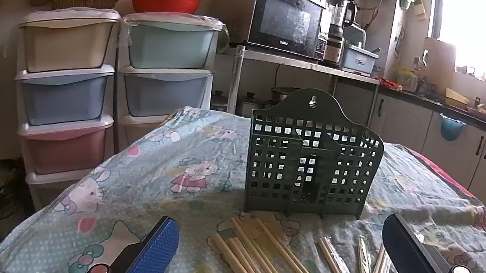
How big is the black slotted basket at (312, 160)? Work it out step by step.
Physical size ≈ 17.4 cm
Edge pixels: (310, 212), (321, 90)
Size in pixels = sqrt((321 - 310)^2 + (212 - 90)^2) = 122 px
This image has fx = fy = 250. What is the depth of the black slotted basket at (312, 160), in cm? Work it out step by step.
Depth = focal length * physical size / size in pixels = 250 * 17.4 / 122 = 35.7 cm
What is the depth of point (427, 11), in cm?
166.7
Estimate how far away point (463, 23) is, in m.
1.539
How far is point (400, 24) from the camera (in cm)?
177.4
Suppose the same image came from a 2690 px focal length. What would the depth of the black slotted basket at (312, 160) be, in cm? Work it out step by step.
Depth = focal length * physical size / size in pixels = 2690 * 17.4 / 122 = 383.7 cm
